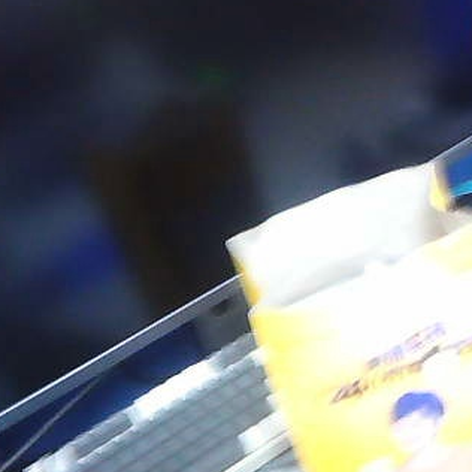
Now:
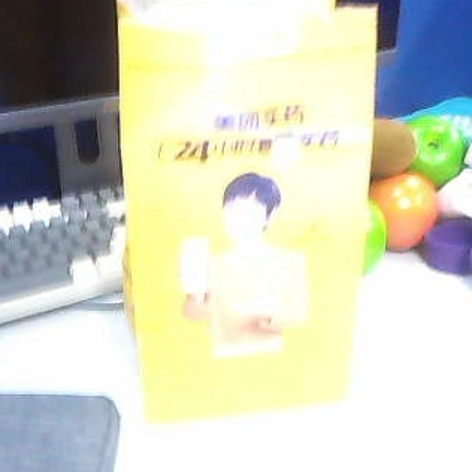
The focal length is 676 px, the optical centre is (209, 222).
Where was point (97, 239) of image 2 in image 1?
[253, 397]
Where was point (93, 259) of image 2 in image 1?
[256, 423]
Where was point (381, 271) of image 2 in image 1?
out of view
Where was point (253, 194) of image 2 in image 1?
[416, 411]
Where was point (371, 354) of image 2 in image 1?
out of view
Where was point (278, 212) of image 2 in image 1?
[446, 417]
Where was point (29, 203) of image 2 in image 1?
[179, 368]
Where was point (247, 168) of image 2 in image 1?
[403, 390]
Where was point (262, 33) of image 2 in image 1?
[386, 279]
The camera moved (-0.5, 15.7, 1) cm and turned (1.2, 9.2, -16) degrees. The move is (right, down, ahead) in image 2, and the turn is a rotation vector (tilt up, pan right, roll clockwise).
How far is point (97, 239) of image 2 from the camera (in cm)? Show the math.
Same point in image 1: (253, 397)
Lens distortion: small
Corrected for the turn = (253, 397) rotated by (-1.2, -9.2, 16) degrees = (93, 404)
Disparity in y = 404 − 239 = 165 px
Pixels from centre = 404 − 222 = 182 px
Depth = (focal length × move down − pixels from centre × move ahead) ÷ disparity = (676 × 15.7 − 182 × 1) ÷ 165 = (10613.2 − 182) ÷ 165 = 10431.2 ÷ 165 = 63.2 cm
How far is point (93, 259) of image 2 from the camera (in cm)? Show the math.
Same point in image 1: (256, 423)
Lens distortion: small
Corrected for the turn = (256, 423) rotated by (-1.2, -9.2, 16) degrees = (88, 430)
Disparity in y = 430 − 259 = 171 px
Pixels from centre = 430 − 222 = 208 px
Depth = (focal length × move down − pixels from centre × move ahead) ÷ disparity = (676 × 15.7 − 208 × 1) ÷ 171 = (10613.2 − 208) ÷ 171 = 10405.2 ÷ 171 = 60.8 cm
